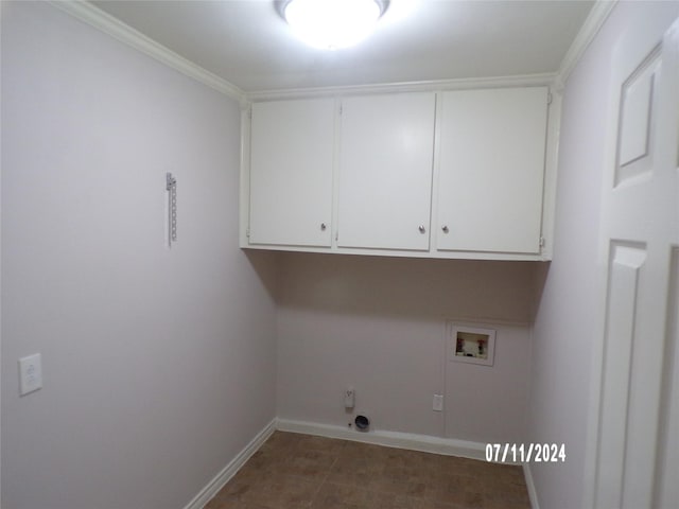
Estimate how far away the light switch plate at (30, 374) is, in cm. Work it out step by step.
Opposite edges: (30, 354), (31, 393)
Physical span ≈ 11.8 cm
Span in pixels = √((31 − 30)² + (393 − 354)²) = 39 px
Focal length ≈ 390 px
Depth = focal length × physical span / span in pixels = 390 × 11.8 / 39 = 118.0 cm
